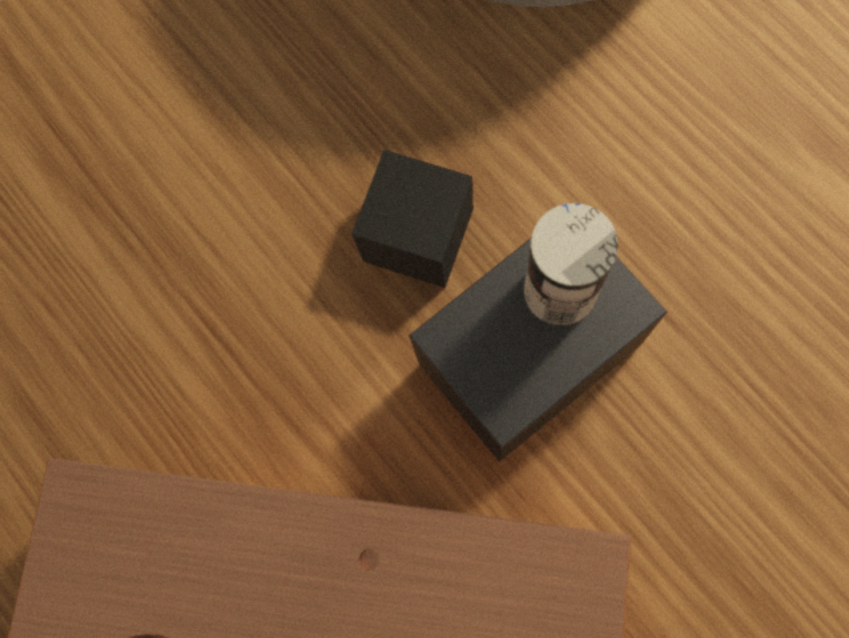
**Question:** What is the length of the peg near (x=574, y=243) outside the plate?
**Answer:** ~46 mm

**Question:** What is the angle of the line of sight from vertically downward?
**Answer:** ~14 deg

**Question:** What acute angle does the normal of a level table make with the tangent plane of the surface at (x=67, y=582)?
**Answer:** ~90 deg

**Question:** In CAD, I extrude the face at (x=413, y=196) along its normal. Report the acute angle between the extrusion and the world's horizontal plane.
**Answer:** ~90 deg

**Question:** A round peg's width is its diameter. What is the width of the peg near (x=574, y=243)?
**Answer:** ~23 mm

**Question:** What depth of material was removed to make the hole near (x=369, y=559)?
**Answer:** ~5 mm

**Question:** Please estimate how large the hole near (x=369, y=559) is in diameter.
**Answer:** ~6 mm

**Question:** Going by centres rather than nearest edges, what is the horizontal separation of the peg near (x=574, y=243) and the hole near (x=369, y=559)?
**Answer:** ~100 mm

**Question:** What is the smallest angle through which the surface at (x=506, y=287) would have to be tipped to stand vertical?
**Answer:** ~90 deg

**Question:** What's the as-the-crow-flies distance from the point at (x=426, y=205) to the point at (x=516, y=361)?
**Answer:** ~67 mm

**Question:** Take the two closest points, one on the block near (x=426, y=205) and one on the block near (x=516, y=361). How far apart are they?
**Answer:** ~16 mm

